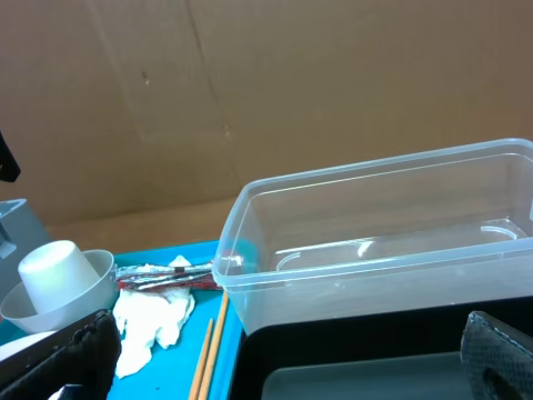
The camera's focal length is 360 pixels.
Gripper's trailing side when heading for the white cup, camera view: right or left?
right
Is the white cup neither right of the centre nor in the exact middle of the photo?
yes
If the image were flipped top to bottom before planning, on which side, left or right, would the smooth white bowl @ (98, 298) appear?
left
